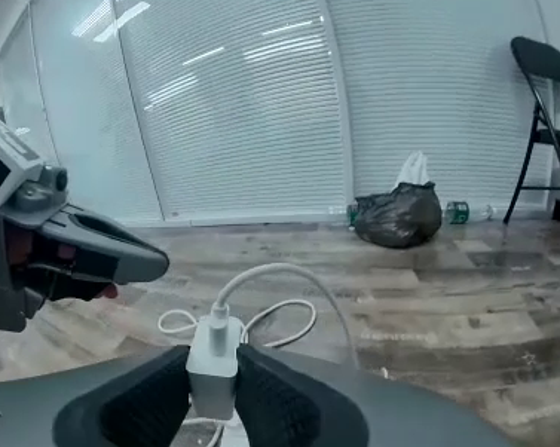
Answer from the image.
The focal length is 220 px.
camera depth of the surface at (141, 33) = 918mm
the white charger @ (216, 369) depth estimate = 86mm
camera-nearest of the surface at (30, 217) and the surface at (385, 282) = The surface at (30, 217)
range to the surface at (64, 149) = 1318mm
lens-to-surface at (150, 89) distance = 1048mm
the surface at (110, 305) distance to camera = 589mm
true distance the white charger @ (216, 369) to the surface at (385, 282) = 653mm
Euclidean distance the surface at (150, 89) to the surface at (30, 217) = 1348mm
